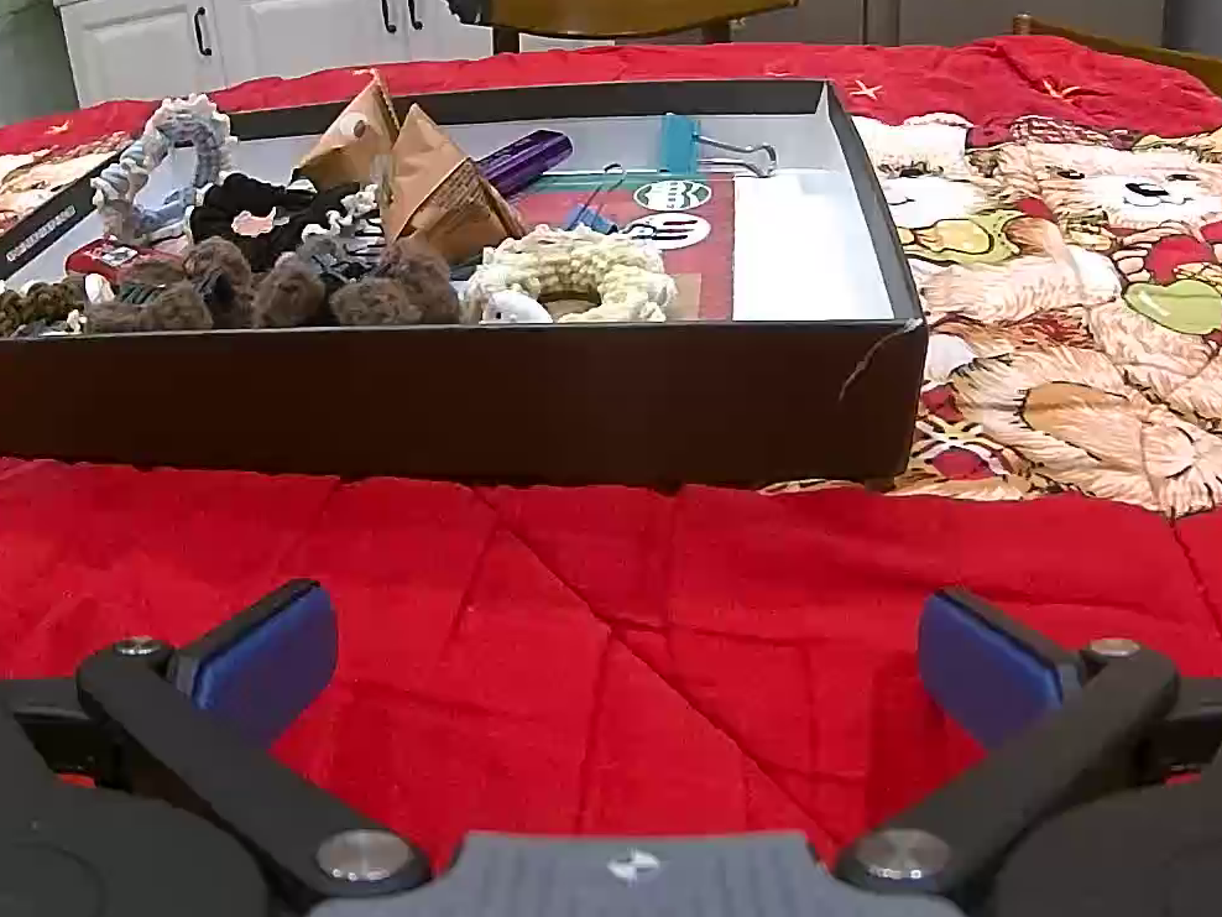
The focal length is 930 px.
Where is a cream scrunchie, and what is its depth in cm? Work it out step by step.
Position in the image: (574, 287)
Opposite edges: (477, 273), (668, 276)
Size in pixels = √((668 - 477)² + (276 - 273)²) = 191 px
True size ≈ 5.5 cm
Distance from the camera = focal length · true size / size in pixels = 930 · 5.5 / 191 = 26.8 cm
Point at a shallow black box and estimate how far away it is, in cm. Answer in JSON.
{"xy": [401, 405], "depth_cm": 21.0}
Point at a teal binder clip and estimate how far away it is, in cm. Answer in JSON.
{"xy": [689, 151], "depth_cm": 38.0}
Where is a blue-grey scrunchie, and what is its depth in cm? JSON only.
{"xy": [166, 176], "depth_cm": 35.7}
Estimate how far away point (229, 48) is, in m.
1.815
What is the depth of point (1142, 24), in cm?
128.7
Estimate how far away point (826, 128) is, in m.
0.367
